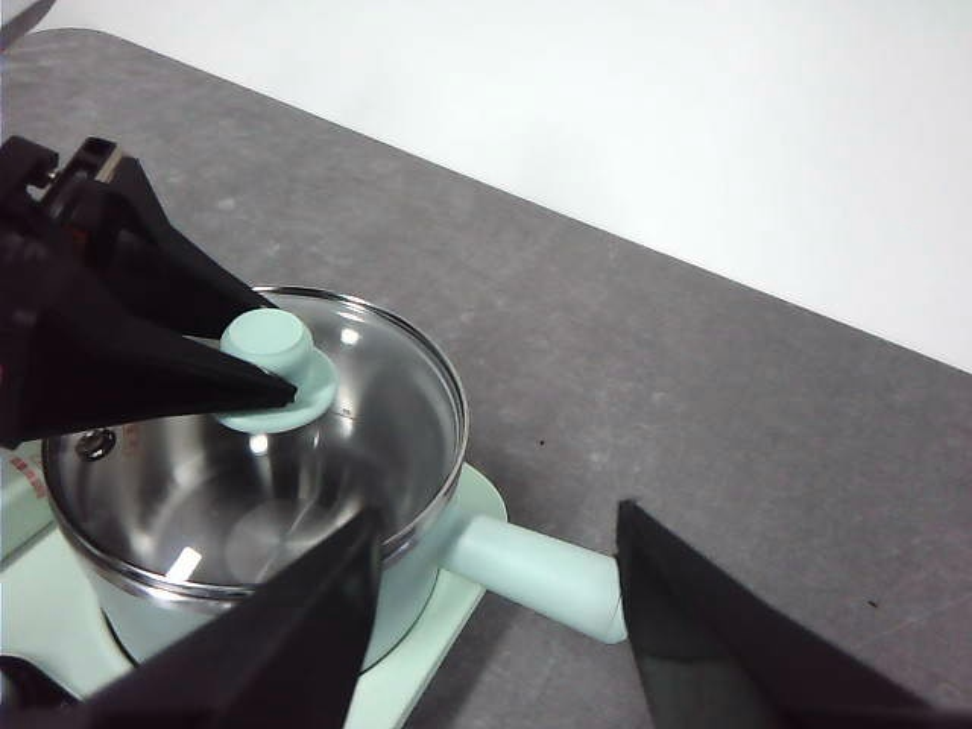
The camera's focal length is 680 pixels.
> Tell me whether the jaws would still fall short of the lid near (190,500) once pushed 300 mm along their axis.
nope
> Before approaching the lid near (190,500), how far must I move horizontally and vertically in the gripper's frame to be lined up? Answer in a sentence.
The gripper should go 128 mm to the left and 85 mm down.
